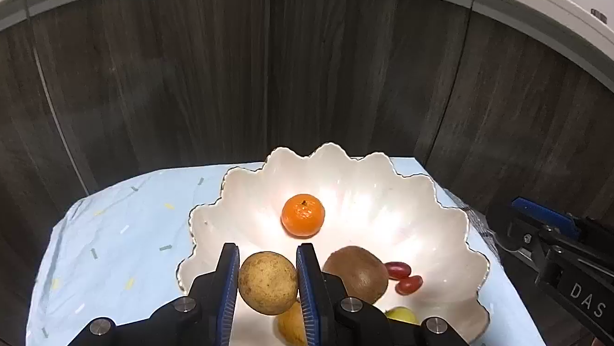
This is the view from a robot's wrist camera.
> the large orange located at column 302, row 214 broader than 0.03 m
yes
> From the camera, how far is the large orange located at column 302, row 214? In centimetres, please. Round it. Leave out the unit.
29
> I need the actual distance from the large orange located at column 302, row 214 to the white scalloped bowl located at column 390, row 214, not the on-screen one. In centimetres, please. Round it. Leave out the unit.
11
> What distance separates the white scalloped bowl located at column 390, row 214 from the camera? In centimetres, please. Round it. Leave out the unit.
31
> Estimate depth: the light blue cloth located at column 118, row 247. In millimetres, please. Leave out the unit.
288
